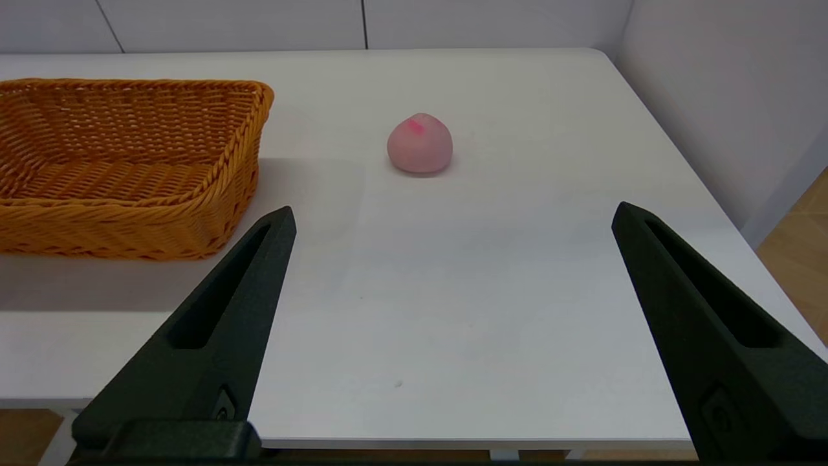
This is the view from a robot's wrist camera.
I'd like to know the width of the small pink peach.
6.5 cm.
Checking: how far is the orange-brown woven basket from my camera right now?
44.3 cm.
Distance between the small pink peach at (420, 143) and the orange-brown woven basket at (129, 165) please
31.5 cm.
